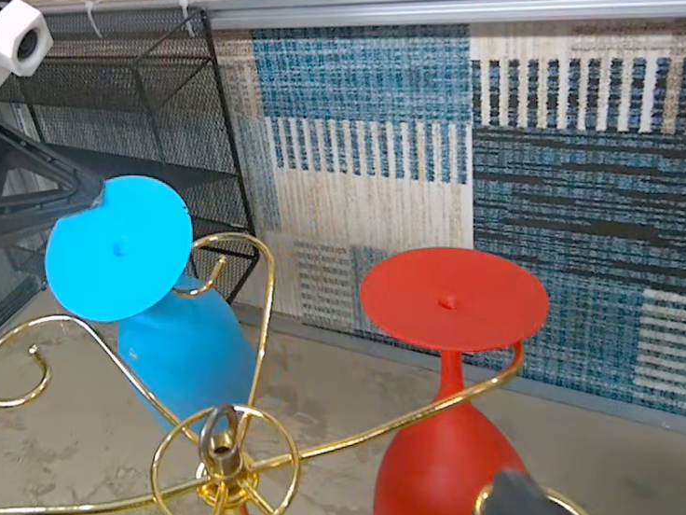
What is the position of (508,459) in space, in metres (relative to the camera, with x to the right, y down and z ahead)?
(0.067, 0.081, 0.324)

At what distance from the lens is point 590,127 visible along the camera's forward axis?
0.597 meters

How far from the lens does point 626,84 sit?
567 millimetres

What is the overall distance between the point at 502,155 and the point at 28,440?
0.570 m

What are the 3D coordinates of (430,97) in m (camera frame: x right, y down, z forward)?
(0.076, -0.144, 0.623)

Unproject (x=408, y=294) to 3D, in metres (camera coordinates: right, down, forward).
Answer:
(0.026, 0.014, 0.308)

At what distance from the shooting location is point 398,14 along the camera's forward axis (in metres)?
0.530

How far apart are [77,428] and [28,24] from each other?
49.5 centimetres

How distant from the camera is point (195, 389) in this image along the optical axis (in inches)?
14.79

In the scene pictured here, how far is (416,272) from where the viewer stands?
1.051 feet

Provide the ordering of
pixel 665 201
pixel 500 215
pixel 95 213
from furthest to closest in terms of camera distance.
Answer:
pixel 500 215 > pixel 665 201 > pixel 95 213

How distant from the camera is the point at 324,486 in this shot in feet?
2.076

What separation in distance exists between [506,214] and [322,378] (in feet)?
0.826

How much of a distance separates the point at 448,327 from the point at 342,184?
0.436 meters

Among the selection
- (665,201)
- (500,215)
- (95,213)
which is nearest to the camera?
(95,213)

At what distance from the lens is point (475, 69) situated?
23.45 inches

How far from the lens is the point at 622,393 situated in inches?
28.81

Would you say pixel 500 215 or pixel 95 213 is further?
pixel 500 215

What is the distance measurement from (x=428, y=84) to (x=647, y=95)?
0.547ft

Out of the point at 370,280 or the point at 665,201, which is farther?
the point at 665,201

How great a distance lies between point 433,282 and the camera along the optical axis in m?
0.313

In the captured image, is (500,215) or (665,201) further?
(500,215)

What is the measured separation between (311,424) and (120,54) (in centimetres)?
42.3
